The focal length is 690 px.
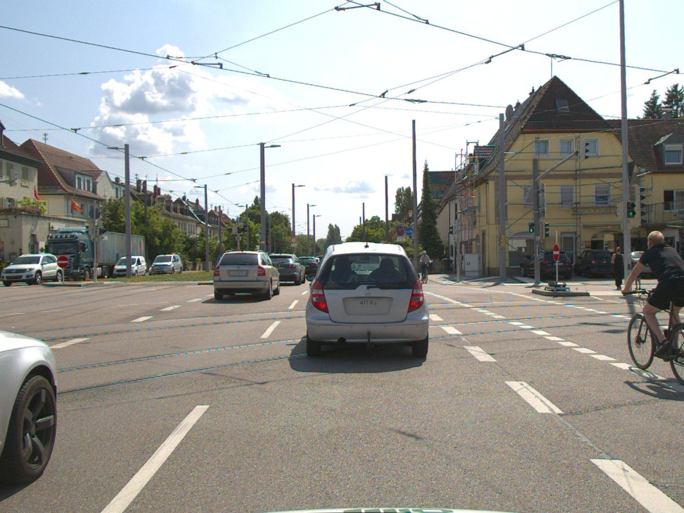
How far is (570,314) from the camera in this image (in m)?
16.3

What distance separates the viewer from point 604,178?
44207mm

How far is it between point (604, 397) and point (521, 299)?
1479 cm

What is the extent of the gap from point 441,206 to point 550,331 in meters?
53.4

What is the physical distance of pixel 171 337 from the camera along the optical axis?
39.9 feet

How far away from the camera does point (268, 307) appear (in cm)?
1880

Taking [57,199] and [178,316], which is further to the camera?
[57,199]

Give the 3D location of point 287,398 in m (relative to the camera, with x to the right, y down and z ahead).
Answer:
(-0.57, 1.40, 7.21)

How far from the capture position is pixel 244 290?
67.0 feet

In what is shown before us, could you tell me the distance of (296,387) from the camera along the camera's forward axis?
7.70 m

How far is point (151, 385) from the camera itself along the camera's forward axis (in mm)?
7704

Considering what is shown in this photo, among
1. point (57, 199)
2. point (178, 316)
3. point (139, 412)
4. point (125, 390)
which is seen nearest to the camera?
point (139, 412)

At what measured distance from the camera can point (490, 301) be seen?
21005mm

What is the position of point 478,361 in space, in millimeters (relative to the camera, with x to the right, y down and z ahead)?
(1899, 1385, 9565)

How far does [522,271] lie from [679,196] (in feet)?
40.5

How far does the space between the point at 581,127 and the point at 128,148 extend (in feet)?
98.8

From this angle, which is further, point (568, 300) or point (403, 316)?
point (568, 300)

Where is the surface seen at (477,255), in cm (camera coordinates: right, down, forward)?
(860, -9, 4364)

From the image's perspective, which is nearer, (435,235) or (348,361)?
(348,361)

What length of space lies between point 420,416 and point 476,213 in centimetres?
4362

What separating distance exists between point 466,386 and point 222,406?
9.03 ft

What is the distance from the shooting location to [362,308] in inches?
359

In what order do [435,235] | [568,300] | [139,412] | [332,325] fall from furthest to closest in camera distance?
[435,235]
[568,300]
[332,325]
[139,412]
